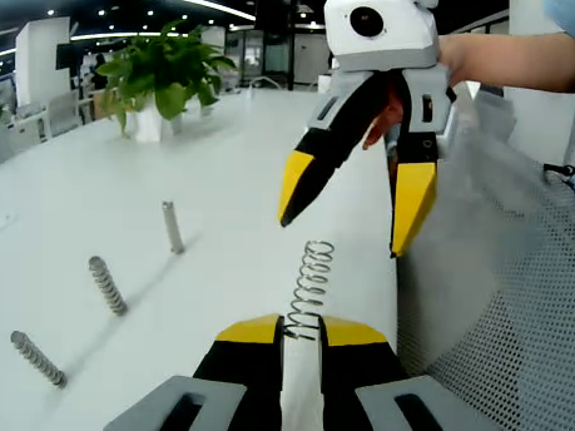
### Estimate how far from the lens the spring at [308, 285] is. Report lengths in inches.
About 9.3 inches

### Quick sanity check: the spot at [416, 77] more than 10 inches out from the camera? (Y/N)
N

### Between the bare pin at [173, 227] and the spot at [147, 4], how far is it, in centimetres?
About 601.6 centimetres

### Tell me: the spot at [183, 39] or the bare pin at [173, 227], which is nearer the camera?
The bare pin at [173, 227]

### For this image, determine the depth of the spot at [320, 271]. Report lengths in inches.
About 10.0 inches

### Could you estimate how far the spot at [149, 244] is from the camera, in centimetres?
About 27.0 centimetres

